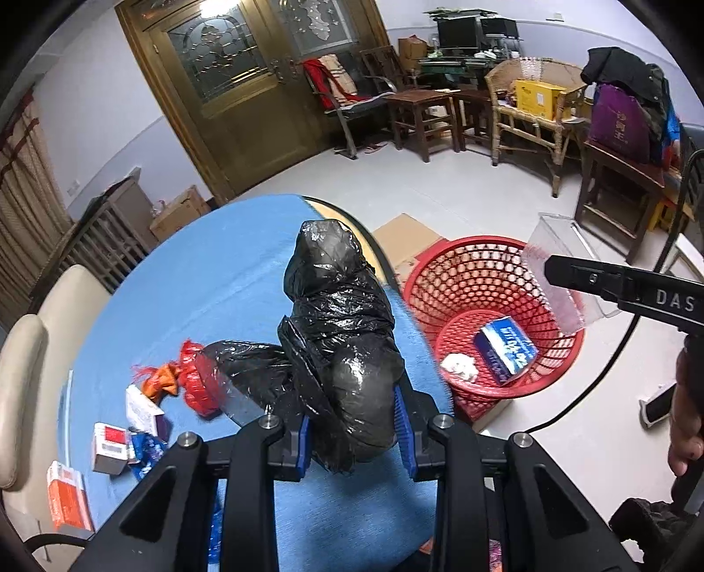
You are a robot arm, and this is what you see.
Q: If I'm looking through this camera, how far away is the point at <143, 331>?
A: Roughly 40.1 centimetres
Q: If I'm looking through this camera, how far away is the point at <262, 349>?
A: Roughly 13.4 centimetres
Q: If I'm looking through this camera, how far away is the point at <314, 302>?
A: Roughly 12.5 centimetres
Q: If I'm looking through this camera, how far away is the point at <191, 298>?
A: Roughly 40.6 centimetres
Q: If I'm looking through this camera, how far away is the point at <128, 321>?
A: Roughly 44.9 centimetres
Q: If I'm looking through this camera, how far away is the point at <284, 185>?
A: Roughly 213.0 centimetres
